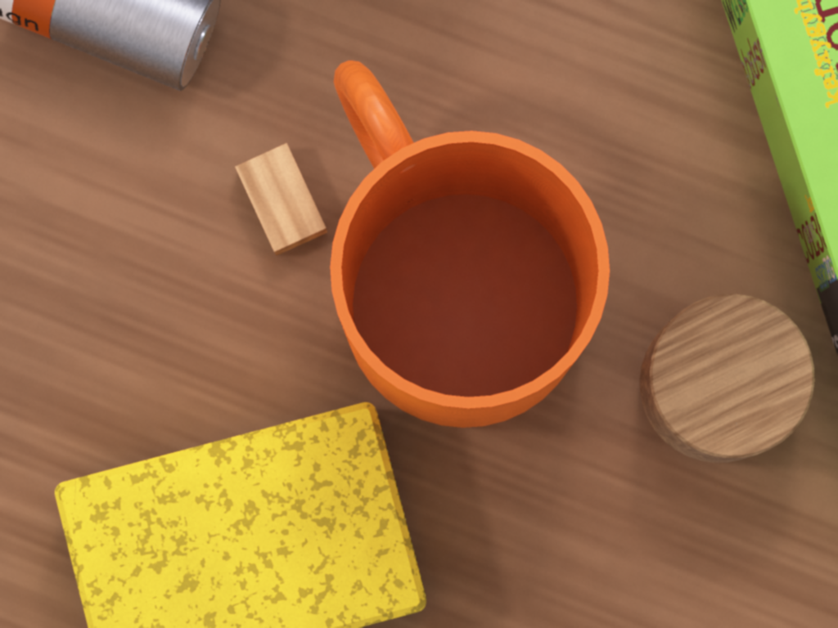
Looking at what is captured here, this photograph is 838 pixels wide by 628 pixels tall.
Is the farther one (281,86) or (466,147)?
(281,86)

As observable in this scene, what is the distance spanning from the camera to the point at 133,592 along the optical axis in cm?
74.1

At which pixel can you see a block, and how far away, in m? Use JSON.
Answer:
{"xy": [281, 199], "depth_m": 0.774}

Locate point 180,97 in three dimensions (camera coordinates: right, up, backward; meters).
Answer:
(-0.075, 0.068, -0.788)

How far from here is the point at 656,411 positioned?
0.745 m

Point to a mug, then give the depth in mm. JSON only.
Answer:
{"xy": [462, 266], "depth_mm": 779}

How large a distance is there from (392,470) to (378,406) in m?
0.028

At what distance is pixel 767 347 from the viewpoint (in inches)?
29.20

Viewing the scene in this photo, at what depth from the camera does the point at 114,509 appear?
2.438 ft

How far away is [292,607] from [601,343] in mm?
128

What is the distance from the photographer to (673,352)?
74.2 centimetres

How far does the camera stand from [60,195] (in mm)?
785

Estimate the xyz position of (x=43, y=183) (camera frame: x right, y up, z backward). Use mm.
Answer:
(-118, 41, -786)

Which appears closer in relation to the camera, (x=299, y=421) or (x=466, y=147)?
(x=466, y=147)

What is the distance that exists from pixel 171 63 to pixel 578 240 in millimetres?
139

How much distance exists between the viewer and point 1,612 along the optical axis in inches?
30.44

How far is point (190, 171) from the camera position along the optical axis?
2.579 ft

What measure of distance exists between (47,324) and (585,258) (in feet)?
0.578
